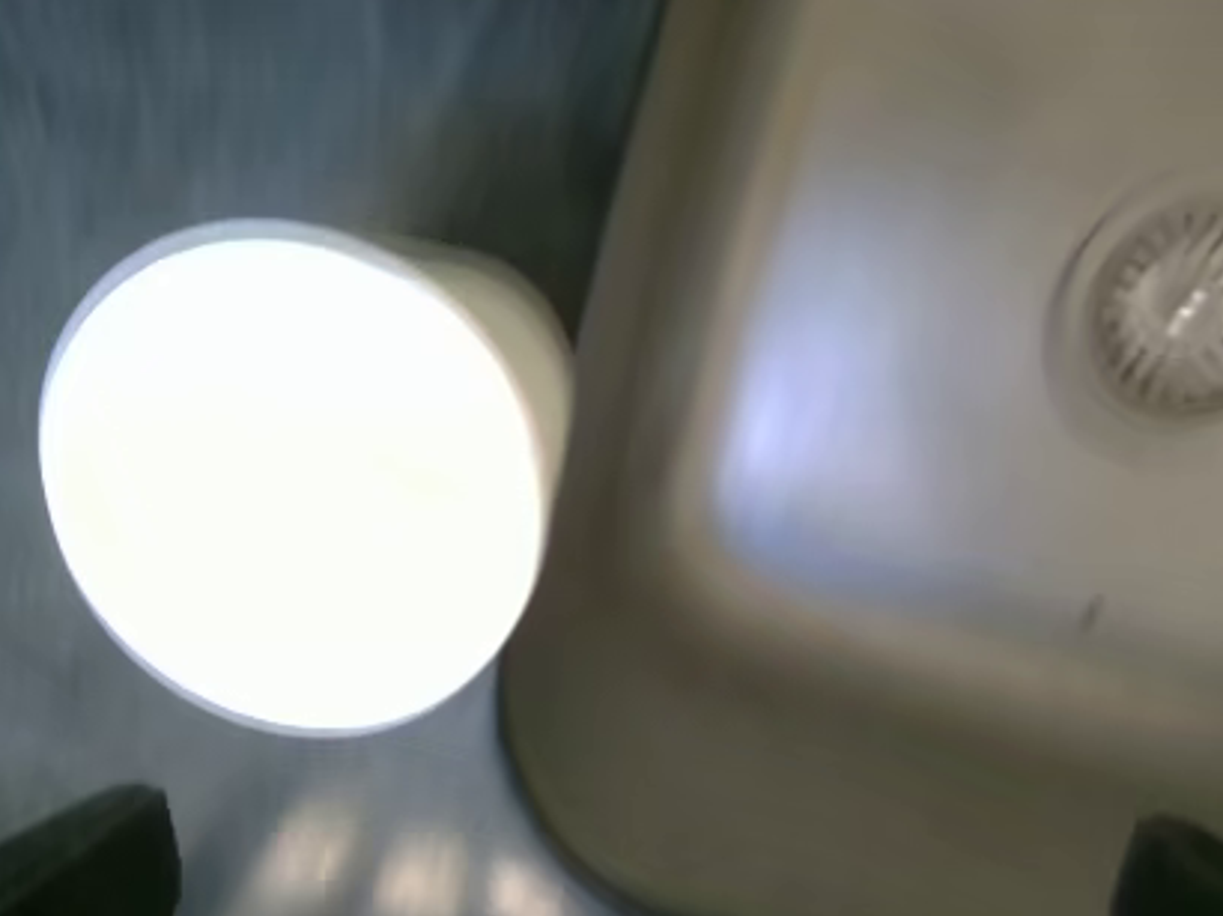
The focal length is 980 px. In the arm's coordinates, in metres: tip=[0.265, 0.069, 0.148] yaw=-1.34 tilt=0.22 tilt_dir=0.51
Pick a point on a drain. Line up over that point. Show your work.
Drain: at (1212, 273)
Going straight down, the gripper lands at: (699, 492)
Gap right in the picture ≈ 0.108 m
Gap up in the picture ≈ 0.052 m
Picture right, in the arm's axes = (cos(yaw), sin(yaw)) = (cos(-1.34), sin(-1.34)) = (0.229, -0.973)
Picture up, in the arm's axes = (-sin(yaw), cos(yaw)) = (0.973, 0.229)
Move = gap right × picture right + gap up × picture up = 0.108 × (0.229, -0.973) + 0.052 × (0.973, 0.229) = (0.075, -0.093) m
Goal = tip + move = (0.265, 0.069) + (0.075, -0.093) = (0.340, -0.024) m
Distance to move = √(0.075² + (-0.093)²) = 0.119 m
Lined up before the move (within 0.02 m)? 0.119 ≥ 0.02, so no
